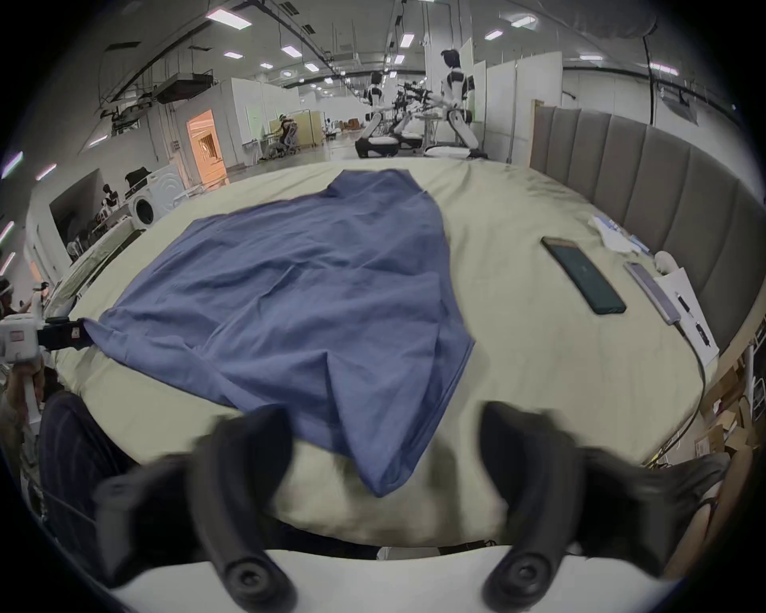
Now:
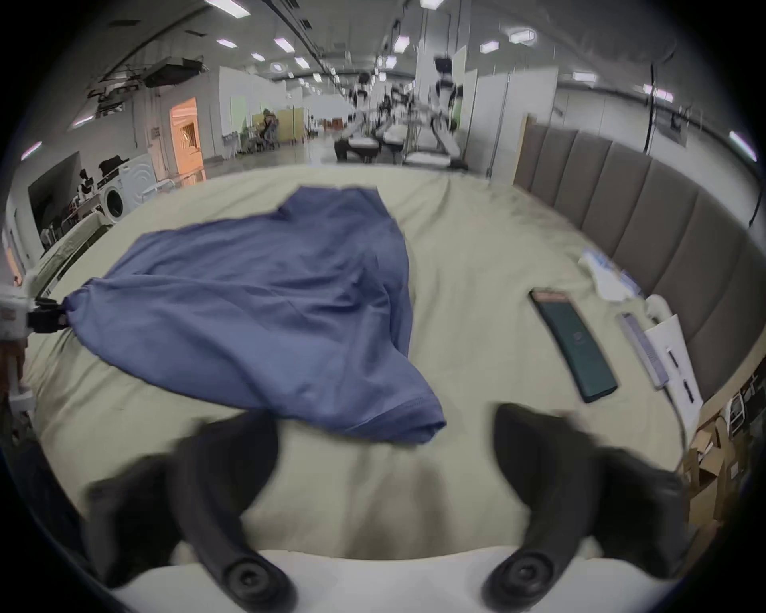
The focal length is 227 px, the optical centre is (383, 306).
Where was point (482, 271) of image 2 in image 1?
[502, 225]
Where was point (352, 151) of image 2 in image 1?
[373, 150]
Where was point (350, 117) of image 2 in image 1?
[367, 117]
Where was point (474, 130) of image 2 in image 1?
[490, 120]
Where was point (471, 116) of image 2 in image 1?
[486, 107]
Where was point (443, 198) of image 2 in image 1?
[465, 178]
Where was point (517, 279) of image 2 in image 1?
[531, 231]
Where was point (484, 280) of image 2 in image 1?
[504, 230]
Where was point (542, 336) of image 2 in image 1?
[553, 265]
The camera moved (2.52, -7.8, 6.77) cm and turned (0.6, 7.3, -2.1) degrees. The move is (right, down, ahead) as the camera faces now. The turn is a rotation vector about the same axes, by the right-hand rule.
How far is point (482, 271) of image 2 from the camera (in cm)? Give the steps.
Match in image 1: (502, 225)
Lens distortion: too large to triangulate
Depth by eye ≈ 28.7 cm
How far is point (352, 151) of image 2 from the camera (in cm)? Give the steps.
Match in image 1: (373, 150)
Lens distortion: too large to triangulate
Depth by eye ≈ 306.7 cm
